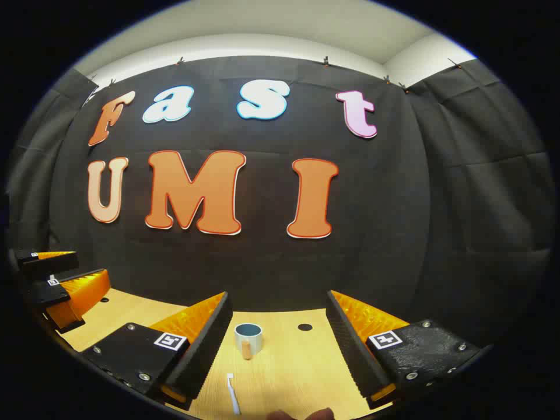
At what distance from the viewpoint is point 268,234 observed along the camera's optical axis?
593 millimetres

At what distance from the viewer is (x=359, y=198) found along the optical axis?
65.3 centimetres

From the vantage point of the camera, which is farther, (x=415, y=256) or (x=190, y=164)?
(x=415, y=256)

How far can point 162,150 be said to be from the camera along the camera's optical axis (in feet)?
1.72

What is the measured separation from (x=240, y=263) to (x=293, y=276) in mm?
193

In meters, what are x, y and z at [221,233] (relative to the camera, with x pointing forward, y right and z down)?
(0.562, -0.184, 0.084)

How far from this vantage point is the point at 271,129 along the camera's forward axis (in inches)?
23.24

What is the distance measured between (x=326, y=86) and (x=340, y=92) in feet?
0.23

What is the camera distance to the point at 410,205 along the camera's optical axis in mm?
668

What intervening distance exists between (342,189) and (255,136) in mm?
367

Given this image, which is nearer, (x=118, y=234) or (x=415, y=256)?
(x=118, y=234)

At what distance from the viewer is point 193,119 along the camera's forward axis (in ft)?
1.79

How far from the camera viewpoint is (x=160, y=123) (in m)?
0.53

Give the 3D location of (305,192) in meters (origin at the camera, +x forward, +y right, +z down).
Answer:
(0.604, 0.083, -0.064)

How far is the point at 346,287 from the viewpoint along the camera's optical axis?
66.2 centimetres

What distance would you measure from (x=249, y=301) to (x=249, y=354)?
287 millimetres

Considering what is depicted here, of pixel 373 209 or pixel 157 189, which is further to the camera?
pixel 373 209
